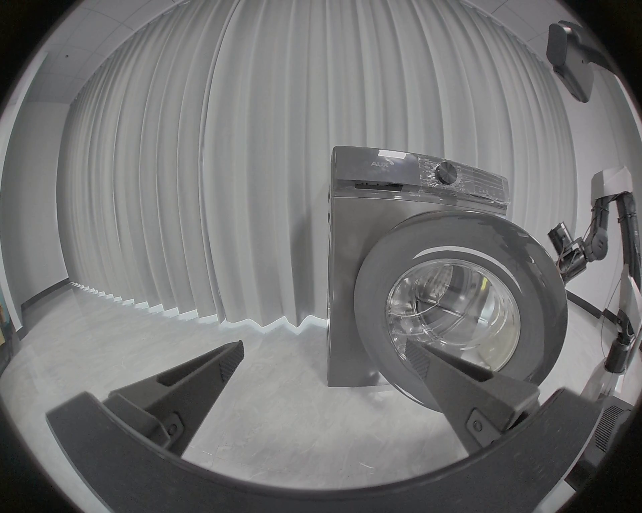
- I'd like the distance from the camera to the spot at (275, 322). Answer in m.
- That's 1.019 m.
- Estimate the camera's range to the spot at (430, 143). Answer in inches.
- Estimated at 28.7 in.
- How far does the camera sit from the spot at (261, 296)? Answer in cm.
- 91.4 cm.
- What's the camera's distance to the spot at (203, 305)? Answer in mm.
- Depth: 966 mm.
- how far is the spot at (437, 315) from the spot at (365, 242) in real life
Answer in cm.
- Somewhere around 38.9 cm.
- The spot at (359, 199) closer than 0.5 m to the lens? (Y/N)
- Y
